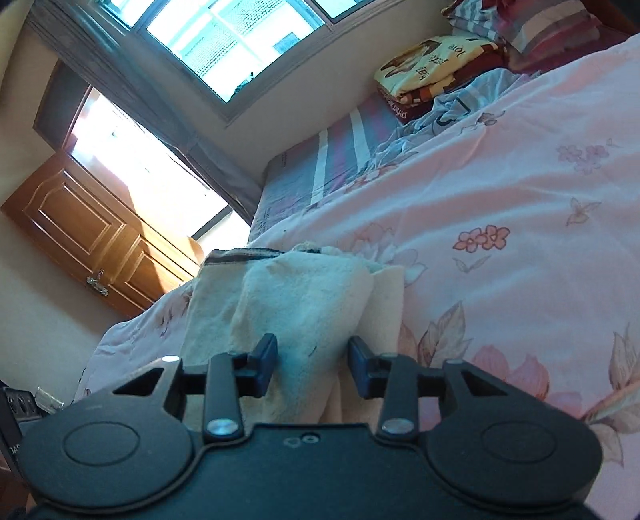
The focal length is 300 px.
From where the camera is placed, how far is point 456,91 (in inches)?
25.68

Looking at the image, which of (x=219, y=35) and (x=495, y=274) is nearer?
(x=495, y=274)

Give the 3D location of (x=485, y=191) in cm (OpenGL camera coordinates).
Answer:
(13.0, 6.1, -19.0)

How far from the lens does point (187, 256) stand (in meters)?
2.46

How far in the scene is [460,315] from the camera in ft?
0.52

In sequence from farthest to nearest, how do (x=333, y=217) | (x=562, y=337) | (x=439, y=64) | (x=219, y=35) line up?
(x=219, y=35), (x=439, y=64), (x=333, y=217), (x=562, y=337)

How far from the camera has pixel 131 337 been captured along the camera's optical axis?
581 millimetres

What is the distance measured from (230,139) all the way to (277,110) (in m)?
0.36

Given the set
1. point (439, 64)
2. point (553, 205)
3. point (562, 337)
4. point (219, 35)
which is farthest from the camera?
point (219, 35)

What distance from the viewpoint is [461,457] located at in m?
0.04

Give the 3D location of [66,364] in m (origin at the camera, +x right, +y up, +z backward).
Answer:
(-1.667, -0.622, -1.429)

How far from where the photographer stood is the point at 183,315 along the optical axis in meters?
0.43

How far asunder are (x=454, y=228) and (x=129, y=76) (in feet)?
6.30

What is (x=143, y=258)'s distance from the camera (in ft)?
6.88

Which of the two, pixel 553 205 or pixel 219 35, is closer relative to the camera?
pixel 553 205

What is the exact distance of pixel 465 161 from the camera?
22.1 cm

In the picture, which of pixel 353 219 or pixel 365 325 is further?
pixel 353 219

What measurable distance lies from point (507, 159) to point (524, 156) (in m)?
0.01

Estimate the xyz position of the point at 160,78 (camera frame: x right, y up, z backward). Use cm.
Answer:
(-93.7, 119.7, -136.9)

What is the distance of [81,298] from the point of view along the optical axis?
167.8 cm

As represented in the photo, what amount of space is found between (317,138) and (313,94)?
267mm

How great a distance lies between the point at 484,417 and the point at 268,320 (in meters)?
0.12

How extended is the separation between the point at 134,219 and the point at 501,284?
2579 millimetres
